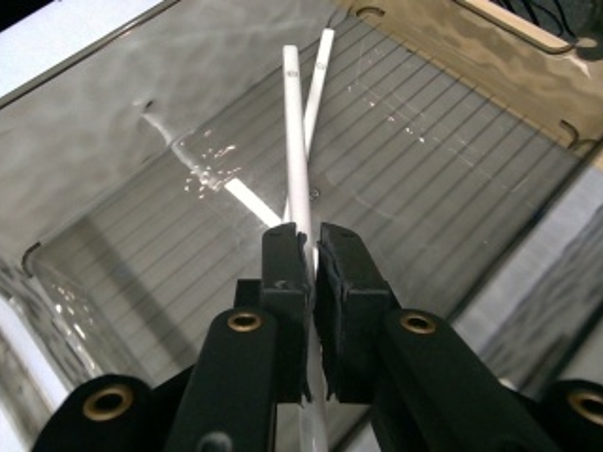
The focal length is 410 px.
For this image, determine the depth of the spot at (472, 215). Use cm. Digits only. 20.9
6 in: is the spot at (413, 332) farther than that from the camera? No.
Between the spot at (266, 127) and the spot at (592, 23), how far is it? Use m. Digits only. 0.157
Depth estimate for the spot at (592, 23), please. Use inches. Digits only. 7.7
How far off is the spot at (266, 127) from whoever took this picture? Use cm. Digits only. 22.5
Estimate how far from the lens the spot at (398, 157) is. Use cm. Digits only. 22.1
